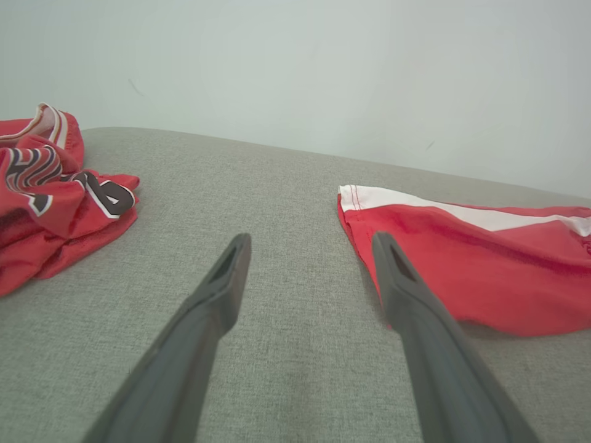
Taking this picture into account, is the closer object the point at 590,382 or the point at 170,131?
the point at 590,382

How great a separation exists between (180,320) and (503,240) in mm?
276

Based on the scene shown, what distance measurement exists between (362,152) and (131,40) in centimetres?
46.9

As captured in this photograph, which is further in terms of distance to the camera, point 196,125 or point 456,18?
point 196,125

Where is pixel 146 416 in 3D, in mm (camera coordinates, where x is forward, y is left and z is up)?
(54, 28, -36)

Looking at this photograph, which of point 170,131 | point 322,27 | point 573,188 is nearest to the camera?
point 170,131

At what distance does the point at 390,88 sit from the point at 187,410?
606 mm

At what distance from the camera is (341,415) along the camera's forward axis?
0.158 m

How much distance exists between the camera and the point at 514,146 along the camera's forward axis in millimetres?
601

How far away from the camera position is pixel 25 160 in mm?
188

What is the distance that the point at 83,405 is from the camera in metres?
0.148

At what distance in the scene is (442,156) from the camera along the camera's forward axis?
24.41 inches

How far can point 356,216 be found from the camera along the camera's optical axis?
27.7 cm

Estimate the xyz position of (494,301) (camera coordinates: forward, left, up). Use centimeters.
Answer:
(20.5, -14.5, -5.8)

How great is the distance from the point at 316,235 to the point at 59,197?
18.7 cm

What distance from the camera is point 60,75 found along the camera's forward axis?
56.1 cm

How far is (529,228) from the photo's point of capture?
0.285 metres

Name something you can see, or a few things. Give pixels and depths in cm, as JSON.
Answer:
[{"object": "shorts", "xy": [504, 271], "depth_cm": 23.4}, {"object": "jersey", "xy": [5, 196], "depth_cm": 17.1}]
